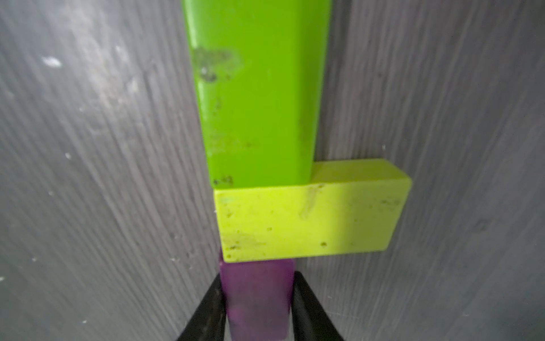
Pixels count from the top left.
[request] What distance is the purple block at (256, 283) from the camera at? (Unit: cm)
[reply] about 7.6 centimetres
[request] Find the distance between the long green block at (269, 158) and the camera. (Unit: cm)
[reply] about 5.1 centimetres
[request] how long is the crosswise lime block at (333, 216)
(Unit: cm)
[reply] about 5.9 centimetres
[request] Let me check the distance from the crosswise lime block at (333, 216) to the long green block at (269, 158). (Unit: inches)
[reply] about 1.1 inches
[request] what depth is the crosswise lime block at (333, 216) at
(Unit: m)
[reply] about 0.060 metres
